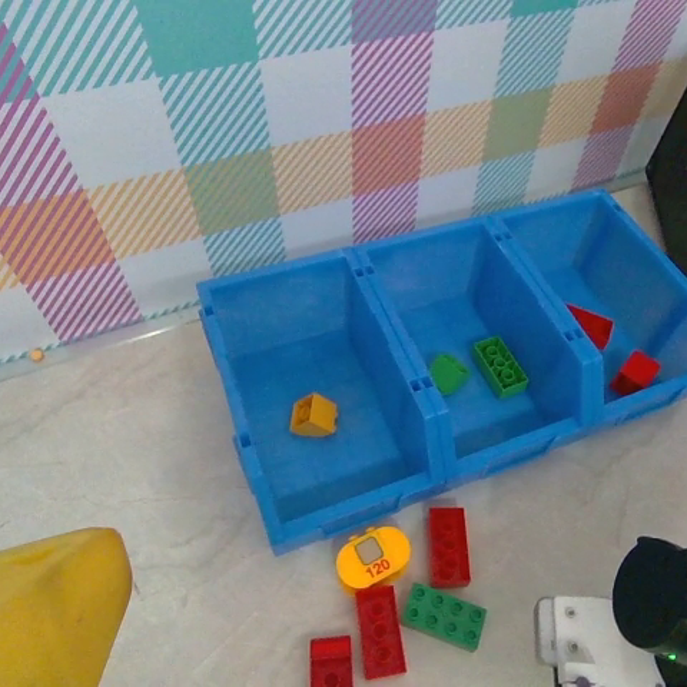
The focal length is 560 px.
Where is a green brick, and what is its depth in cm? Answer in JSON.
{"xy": [455, 621], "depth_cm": 44.9}
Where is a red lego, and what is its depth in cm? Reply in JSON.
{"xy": [448, 550], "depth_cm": 48.0}
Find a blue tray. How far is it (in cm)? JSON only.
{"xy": [349, 325], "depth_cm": 61.4}
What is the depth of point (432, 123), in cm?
63.0
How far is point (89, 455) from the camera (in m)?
0.528
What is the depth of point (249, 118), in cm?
52.6
